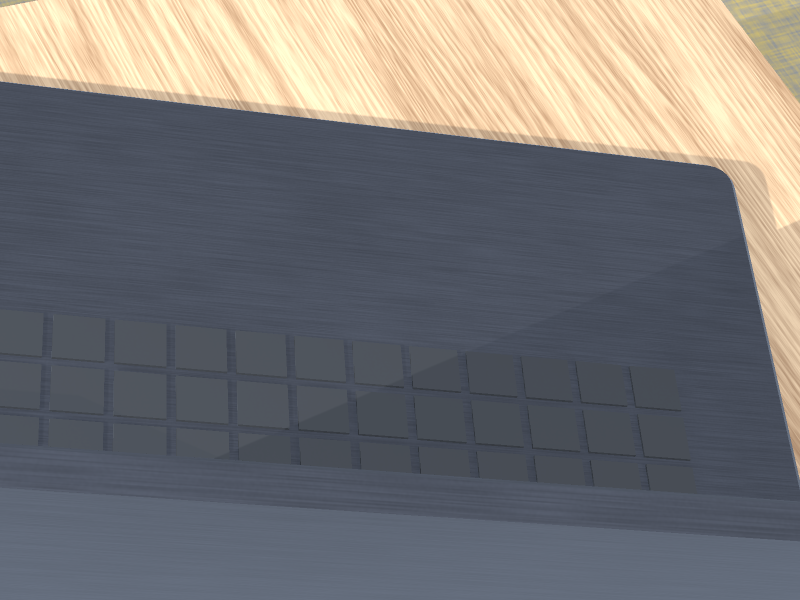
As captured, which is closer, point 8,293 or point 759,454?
point 8,293

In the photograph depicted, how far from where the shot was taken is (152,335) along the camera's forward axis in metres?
0.601

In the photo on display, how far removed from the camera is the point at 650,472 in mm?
620

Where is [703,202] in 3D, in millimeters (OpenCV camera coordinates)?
(110, -35, 698)

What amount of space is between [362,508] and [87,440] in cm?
24.4

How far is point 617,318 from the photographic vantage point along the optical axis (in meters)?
0.655

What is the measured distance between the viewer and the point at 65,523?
13.69 inches

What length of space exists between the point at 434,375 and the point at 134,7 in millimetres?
186

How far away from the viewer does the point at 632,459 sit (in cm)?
62.2

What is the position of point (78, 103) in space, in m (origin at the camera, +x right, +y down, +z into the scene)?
(-0.108, -0.066, 0.649)

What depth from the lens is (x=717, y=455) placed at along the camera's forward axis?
63.2 cm

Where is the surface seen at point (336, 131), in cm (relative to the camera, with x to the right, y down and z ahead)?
(-2.2, -5.9, 67.2)

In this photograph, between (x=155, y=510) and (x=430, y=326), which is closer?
(x=155, y=510)

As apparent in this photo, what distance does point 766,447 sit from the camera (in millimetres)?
639

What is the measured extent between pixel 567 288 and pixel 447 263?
4.2 centimetres

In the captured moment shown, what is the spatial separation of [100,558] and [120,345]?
0.762 feet

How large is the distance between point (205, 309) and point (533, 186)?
0.135 meters

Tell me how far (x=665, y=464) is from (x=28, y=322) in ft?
0.680

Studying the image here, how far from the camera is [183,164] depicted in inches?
25.42

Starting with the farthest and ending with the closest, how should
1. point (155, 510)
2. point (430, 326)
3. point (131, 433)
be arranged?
point (430, 326) → point (131, 433) → point (155, 510)

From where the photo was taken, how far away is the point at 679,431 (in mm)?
632

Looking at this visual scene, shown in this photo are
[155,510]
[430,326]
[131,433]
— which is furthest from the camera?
[430,326]

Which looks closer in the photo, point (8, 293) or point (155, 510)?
point (155, 510)
